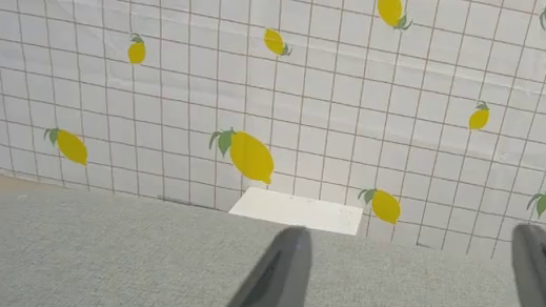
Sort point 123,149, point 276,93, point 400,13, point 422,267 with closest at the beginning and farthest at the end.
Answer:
1. point 422,267
2. point 400,13
3. point 276,93
4. point 123,149

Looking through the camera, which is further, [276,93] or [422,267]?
[276,93]

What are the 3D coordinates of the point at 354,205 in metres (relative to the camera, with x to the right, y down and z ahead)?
(0.151, 0.098, 0.990)

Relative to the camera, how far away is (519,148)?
0.861m

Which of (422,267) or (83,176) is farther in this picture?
(83,176)

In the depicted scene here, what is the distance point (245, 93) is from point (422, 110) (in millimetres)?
315

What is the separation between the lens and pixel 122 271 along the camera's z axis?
14.85 inches

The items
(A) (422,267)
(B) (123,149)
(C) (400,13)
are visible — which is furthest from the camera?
(B) (123,149)

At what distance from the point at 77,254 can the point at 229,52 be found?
0.609 meters

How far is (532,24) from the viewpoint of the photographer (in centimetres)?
79.4

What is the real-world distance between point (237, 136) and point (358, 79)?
9.89 inches

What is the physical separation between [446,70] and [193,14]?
436 mm

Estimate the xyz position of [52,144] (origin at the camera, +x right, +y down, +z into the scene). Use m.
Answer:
(-0.419, -0.014, 1.118)

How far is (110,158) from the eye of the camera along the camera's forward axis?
1095mm

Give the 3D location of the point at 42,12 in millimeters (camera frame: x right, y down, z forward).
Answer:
(-388, -240, 1018)

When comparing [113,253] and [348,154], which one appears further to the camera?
[348,154]

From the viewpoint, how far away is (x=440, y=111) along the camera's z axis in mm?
881

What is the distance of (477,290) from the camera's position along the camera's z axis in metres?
0.371

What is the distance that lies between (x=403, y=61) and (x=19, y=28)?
67.6 cm

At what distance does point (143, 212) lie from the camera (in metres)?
0.472

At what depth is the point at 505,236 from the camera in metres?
0.919

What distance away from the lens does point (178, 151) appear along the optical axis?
104.9 cm

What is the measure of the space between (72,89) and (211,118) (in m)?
0.262
